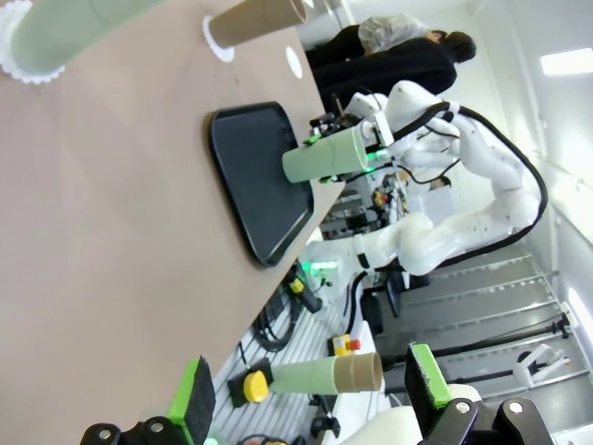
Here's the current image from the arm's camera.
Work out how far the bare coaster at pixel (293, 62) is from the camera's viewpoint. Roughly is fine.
~99 centimetres
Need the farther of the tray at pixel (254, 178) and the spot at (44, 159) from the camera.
the tray at pixel (254, 178)
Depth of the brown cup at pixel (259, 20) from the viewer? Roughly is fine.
~54 centimetres
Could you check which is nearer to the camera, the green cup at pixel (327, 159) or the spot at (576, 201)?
the green cup at pixel (327, 159)
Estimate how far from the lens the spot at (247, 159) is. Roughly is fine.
~61 centimetres
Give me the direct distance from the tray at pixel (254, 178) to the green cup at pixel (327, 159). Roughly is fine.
~16 centimetres
